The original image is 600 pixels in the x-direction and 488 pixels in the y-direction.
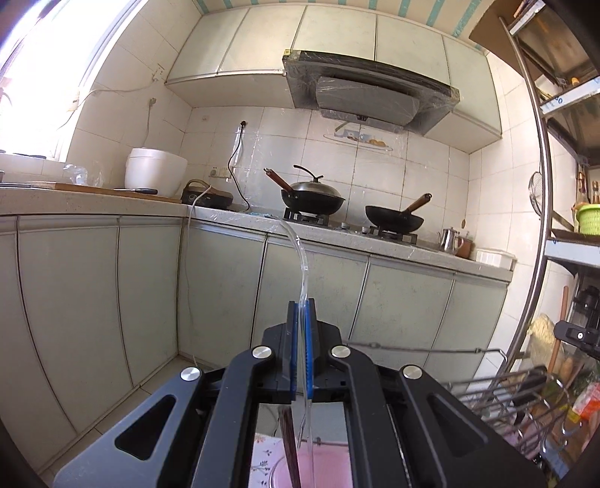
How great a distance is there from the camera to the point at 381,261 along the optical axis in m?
0.829

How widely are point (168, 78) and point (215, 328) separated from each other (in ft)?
4.975

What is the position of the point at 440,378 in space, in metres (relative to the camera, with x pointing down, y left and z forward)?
(0.639, -0.694, 0.849)

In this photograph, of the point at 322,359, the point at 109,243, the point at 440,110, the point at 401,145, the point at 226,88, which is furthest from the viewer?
the point at 401,145

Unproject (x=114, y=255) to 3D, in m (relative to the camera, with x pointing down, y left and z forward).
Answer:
(0.022, 0.553, 0.528)

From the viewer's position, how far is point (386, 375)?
7.4 centimetres

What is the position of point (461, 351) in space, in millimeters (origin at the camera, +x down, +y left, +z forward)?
(492, -775, 824)

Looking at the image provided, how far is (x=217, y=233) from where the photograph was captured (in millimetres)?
881

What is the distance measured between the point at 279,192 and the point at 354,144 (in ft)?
1.872

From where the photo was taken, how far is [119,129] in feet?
2.671

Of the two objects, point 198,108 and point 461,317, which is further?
point 198,108

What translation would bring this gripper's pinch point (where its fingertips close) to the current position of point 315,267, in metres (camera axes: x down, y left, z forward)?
(0.038, -0.057, 0.727)

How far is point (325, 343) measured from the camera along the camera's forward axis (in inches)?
3.66

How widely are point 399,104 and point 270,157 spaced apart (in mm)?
856

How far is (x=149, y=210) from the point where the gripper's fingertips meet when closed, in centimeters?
73.6

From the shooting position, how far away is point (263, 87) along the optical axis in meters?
1.101

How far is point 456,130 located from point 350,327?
127.9 centimetres

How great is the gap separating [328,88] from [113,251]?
1.258 metres

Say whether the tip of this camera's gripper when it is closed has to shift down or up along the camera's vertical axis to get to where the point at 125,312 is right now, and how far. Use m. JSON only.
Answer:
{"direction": "down", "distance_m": 0.182}

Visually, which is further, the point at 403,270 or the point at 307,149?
the point at 307,149

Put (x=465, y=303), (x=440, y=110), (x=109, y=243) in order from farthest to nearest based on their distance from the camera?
(x=440, y=110) > (x=465, y=303) > (x=109, y=243)

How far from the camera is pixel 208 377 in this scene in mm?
71

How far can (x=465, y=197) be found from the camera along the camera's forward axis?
1270 millimetres

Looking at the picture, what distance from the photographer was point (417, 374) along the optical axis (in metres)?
0.065

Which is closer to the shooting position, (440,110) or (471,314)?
(471,314)

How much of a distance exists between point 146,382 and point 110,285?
1.682 feet

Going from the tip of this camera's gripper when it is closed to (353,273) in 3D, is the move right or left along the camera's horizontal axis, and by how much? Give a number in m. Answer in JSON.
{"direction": "right", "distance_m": 0.200}
